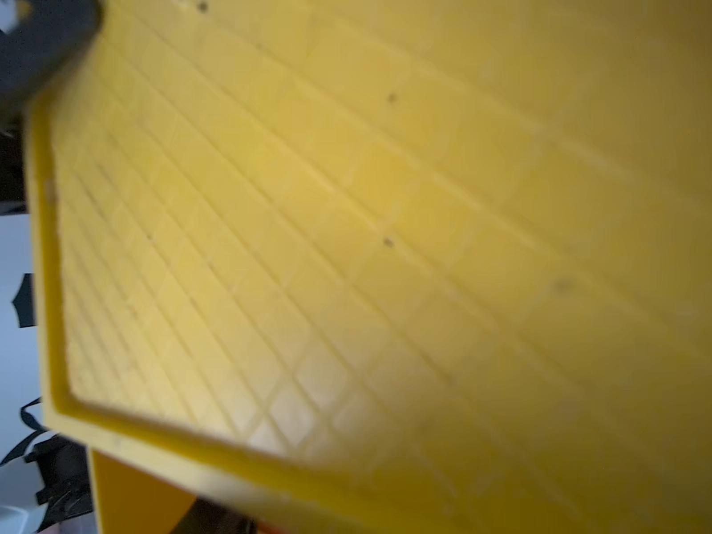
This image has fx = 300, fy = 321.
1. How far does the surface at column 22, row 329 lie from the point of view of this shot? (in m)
That's 0.490 m.
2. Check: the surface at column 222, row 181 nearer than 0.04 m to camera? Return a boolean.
False
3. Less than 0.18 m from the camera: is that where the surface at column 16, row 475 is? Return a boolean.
False
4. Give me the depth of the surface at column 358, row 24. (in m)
Looks like 0.044 m.
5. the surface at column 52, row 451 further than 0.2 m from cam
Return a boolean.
True
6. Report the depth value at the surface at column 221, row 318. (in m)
Depth: 0.058 m.
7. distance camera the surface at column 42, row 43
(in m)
That's 0.060 m.
